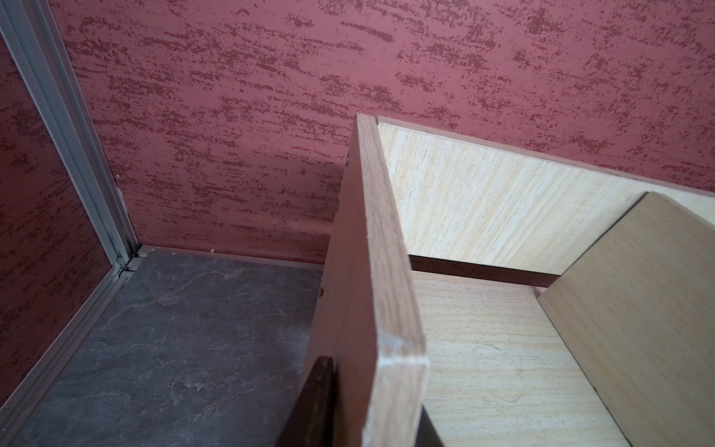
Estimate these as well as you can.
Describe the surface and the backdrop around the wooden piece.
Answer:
dark grey marbled surface, mottled reddish wall
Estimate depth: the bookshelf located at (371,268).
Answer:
Approx. 7.3 cm
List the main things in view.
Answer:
wooden panels, reddish wall, grey surface, metal trim, dark gripper tips
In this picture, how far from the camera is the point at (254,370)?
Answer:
Approx. 37.3 cm
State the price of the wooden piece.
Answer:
can't tell from the photo
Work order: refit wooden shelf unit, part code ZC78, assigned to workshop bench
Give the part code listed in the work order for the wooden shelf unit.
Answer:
The part code listed is ZC78.
